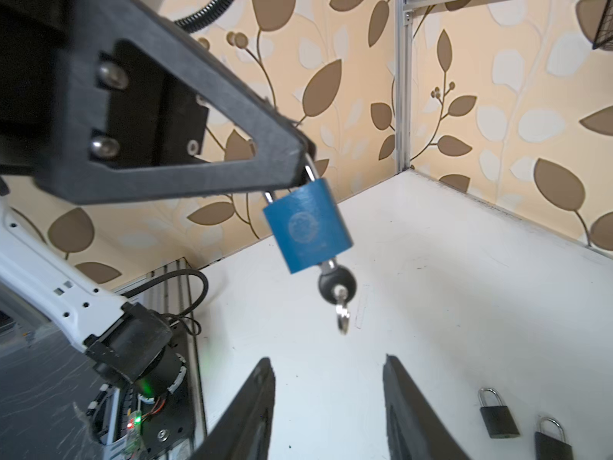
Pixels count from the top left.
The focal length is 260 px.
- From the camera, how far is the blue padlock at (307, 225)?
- around 8.6 centimeters
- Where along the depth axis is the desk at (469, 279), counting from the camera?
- around 45.9 centimeters
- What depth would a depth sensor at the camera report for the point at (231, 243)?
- around 74.9 centimeters
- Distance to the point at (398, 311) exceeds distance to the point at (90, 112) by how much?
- around 36.2 centimeters
